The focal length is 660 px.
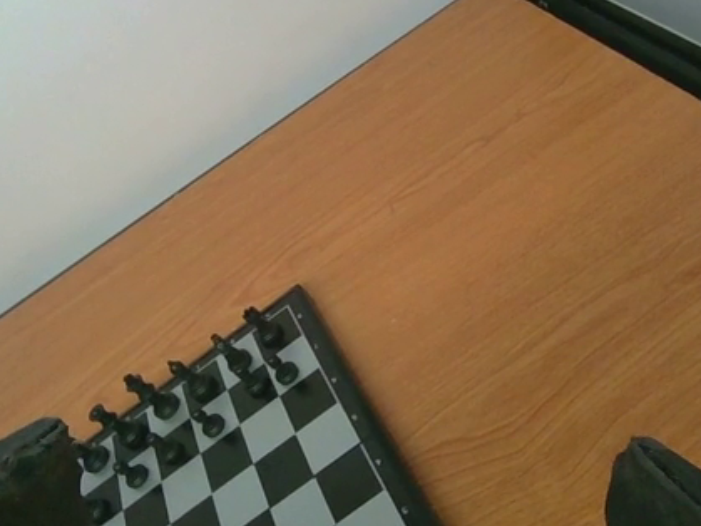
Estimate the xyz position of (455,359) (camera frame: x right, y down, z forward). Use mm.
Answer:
(63, 58, 398)

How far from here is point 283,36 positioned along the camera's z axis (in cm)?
63.0

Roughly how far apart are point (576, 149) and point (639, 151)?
4.2 centimetres

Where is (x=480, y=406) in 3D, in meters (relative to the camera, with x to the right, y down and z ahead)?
(0.073, 0.080, 0.373)

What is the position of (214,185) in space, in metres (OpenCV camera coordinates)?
(-0.133, -0.076, 0.637)

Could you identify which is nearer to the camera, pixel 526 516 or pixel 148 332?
pixel 526 516

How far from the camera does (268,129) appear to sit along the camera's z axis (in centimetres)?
67.9

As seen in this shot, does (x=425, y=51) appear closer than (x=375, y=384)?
No

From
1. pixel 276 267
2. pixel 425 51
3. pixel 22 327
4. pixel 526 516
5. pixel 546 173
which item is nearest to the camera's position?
pixel 526 516

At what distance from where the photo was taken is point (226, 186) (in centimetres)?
62.5

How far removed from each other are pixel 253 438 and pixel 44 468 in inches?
13.37

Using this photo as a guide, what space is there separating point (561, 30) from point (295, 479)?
406mm

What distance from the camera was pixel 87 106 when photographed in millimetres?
606

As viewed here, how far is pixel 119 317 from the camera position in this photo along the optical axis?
0.58 m

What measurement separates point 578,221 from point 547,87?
139 millimetres

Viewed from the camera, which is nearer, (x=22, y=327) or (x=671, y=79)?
(x=671, y=79)

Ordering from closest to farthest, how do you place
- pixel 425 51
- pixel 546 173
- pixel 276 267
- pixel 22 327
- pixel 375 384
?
1. pixel 375 384
2. pixel 546 173
3. pixel 276 267
4. pixel 425 51
5. pixel 22 327

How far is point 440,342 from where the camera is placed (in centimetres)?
41.0

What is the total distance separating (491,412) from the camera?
367mm

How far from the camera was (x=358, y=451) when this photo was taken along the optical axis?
373mm

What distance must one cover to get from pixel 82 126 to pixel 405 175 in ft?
1.05

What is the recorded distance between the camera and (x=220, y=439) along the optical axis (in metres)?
0.42

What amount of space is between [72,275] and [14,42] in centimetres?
23.0
